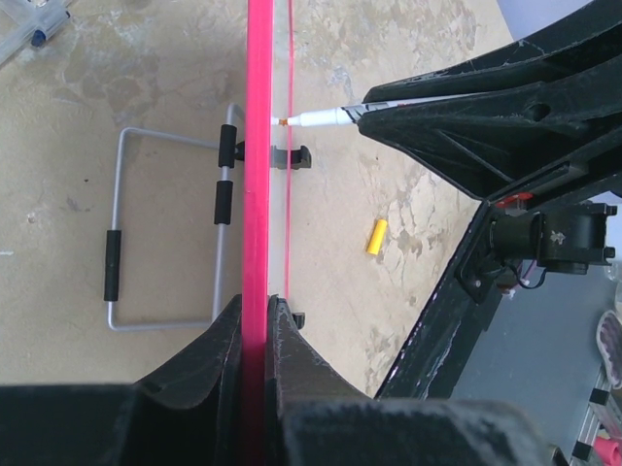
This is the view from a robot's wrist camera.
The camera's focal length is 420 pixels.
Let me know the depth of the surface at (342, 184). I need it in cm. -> 44.8 cm
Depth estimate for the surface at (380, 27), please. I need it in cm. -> 48.4 cm
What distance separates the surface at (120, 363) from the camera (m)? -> 0.306 m
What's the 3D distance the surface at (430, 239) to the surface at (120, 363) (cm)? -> 38.9 cm
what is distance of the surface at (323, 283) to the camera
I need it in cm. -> 43.2 cm
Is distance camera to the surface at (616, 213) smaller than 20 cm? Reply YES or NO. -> NO
